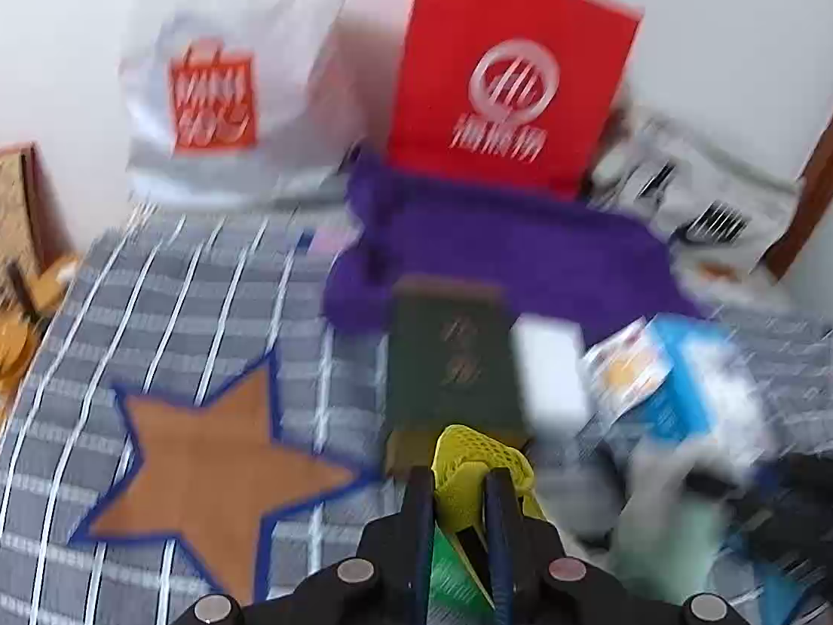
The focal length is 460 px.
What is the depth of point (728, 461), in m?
0.222
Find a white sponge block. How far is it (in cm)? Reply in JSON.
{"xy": [554, 393], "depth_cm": 32.0}
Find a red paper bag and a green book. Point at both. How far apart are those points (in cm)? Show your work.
Red paper bag: pixel (512, 66), depth: about 38.8 cm
Green book: pixel (449, 332), depth: about 29.3 cm
Offset across the image: about 28.0 cm
Depth offset = 38.8 - 29.3 = 9.5 cm
Distance = sqrt(offset across the image^2 + depth offset^2) = sqrt(28.0^2 + 9.5^2) = 29.6 cm
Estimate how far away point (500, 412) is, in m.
0.263
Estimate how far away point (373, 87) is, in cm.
48.4
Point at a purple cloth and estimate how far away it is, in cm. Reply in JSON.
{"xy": [562, 260], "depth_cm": 47.7}
